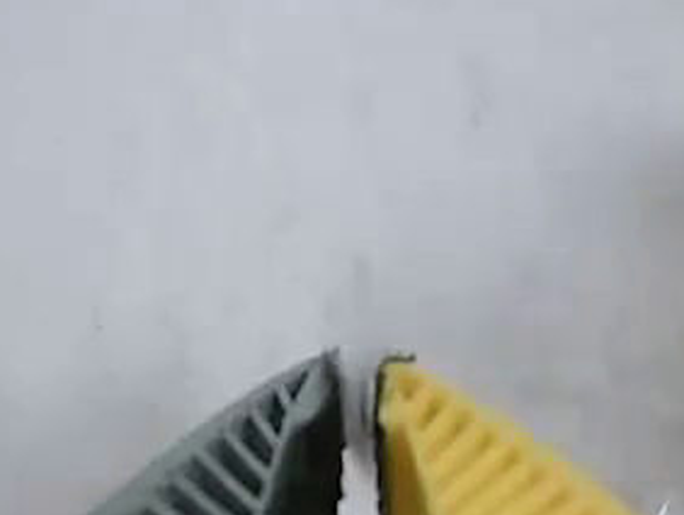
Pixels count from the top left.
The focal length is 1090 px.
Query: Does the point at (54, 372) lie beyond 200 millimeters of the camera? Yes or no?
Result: Yes.
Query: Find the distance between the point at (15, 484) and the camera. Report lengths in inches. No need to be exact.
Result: 10 inches.
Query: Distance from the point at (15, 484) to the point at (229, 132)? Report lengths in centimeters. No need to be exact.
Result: 10 centimeters.
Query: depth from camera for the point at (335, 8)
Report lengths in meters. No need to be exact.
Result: 0.31 meters.
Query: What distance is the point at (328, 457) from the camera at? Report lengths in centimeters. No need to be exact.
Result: 13 centimeters.
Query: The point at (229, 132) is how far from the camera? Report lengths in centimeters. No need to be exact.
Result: 29 centimeters.
